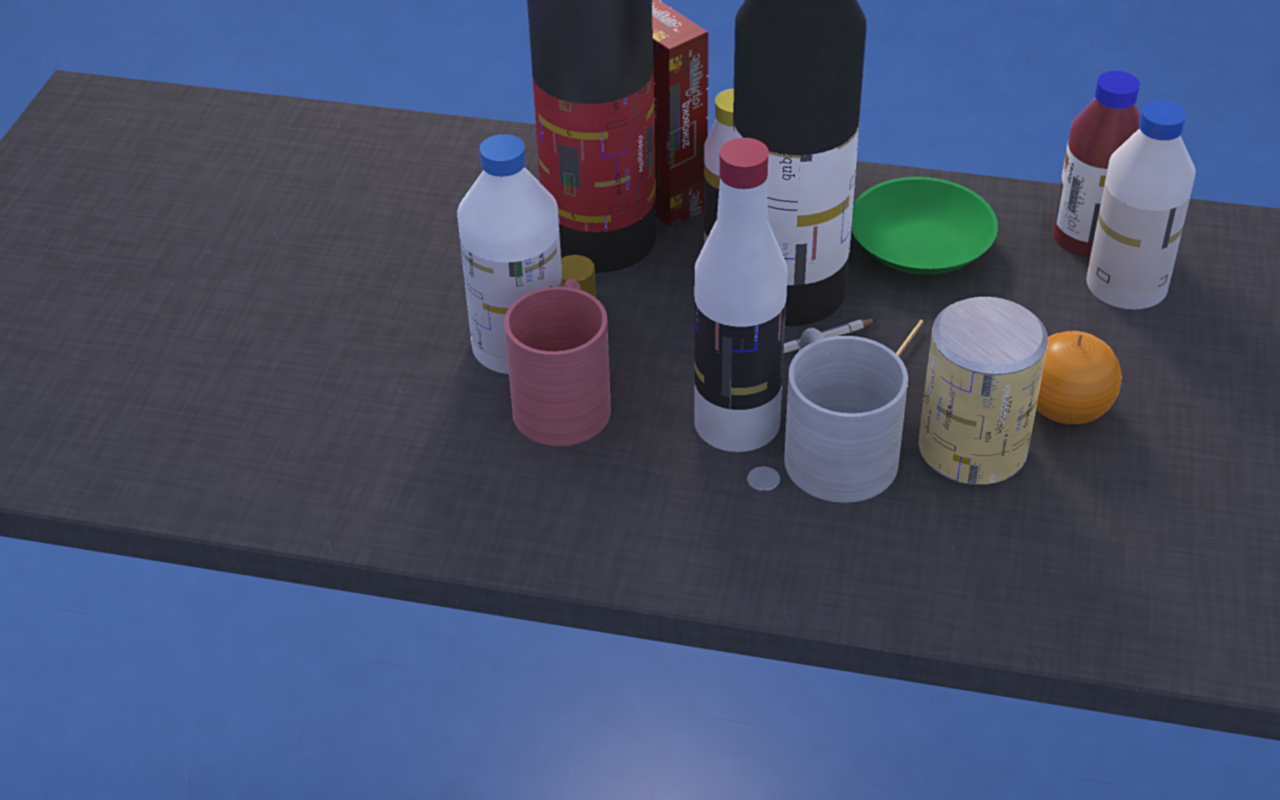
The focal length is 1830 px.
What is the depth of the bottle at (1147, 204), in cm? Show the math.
Actual span ≈ 5.9 cm
Opposite edges: (1102, 196), (1185, 212)
Span in pixels = sqrt((1185 - 1102)^2 + (212 - 196)^2) = 85 px
Distance = focal length * actual span / span in pixels = 1830 * 5.9 / 85 = 127.0 cm
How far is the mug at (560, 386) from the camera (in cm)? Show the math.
Actual span ≈ 10.9 cm
Opposite edges: (552, 287), (566, 445)
Span in pixels = sqrt((566 - 552)^2 + (445 - 287)^2) = 159 px
Distance = focal length * actual span / span in pixels = 1830 * 10.9 / 159 = 125.5 cm
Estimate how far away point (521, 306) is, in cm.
125.1
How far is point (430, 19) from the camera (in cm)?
279.4
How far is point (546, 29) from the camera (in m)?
1.264
